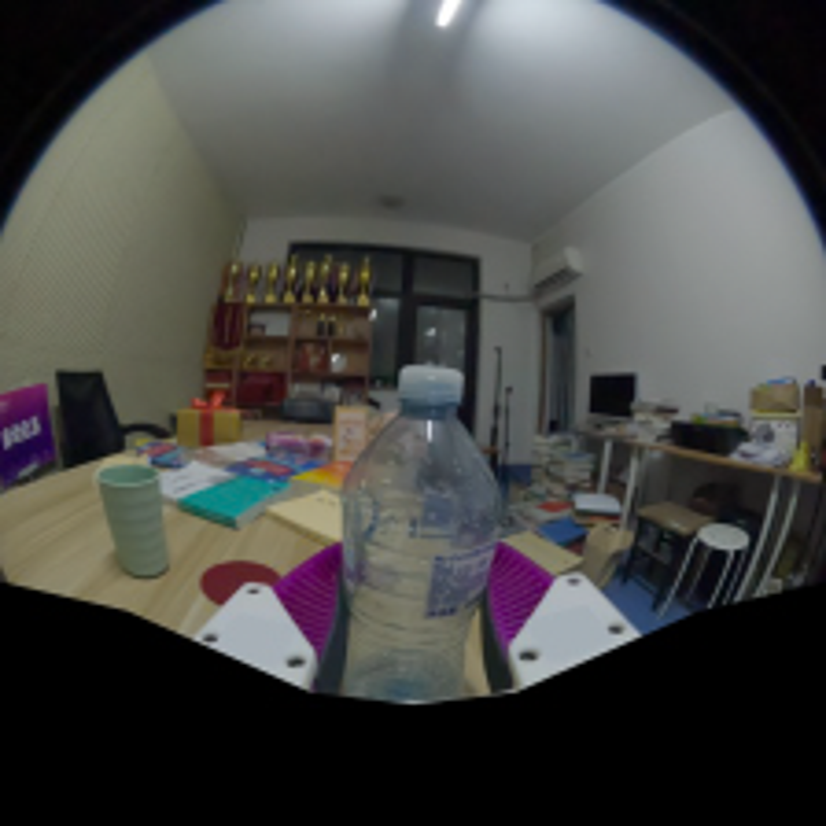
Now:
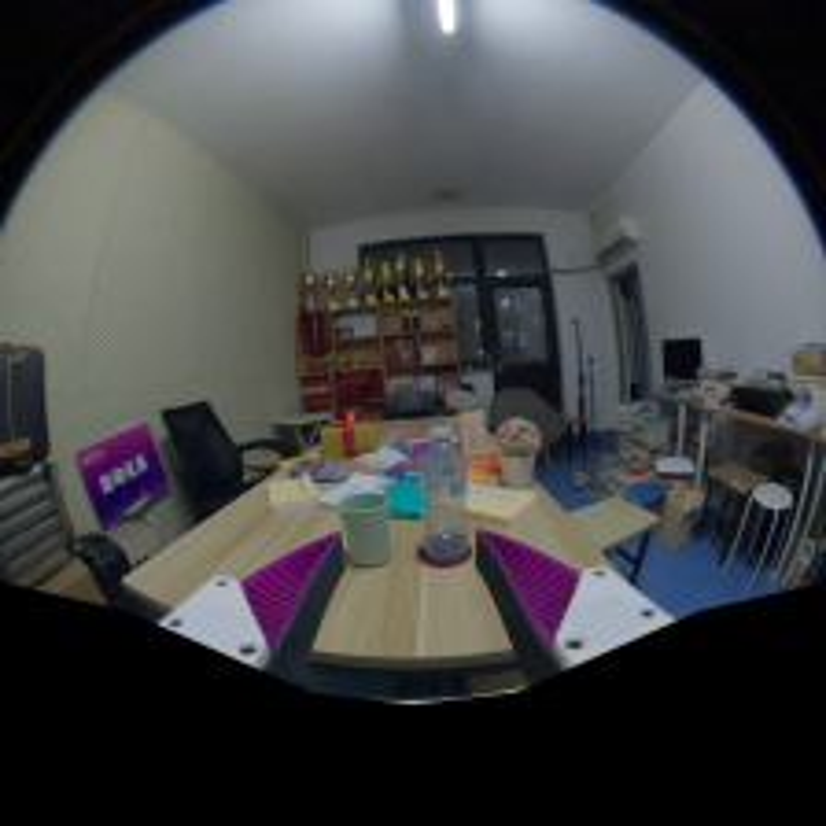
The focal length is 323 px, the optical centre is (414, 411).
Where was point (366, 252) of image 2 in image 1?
[296, 250]
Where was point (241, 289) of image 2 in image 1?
[163, 263]
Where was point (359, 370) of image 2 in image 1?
[265, 371]
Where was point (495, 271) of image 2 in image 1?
[423, 288]
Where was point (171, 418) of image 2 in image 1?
[64, 382]
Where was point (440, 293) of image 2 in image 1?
[360, 301]
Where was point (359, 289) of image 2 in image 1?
[280, 286]
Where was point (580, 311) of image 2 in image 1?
[505, 340]
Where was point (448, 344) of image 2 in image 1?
[359, 356]
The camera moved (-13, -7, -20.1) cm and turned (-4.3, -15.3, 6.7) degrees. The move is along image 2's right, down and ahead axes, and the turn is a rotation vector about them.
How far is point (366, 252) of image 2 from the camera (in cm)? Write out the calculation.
Match in image 1: (296, 250)
Lens distortion: too large to triangulate
Depth ≈ 363.5 cm
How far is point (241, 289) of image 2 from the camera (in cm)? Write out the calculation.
Match in image 1: (163, 263)
Lens distortion: too large to triangulate
Depth ≈ 241.1 cm
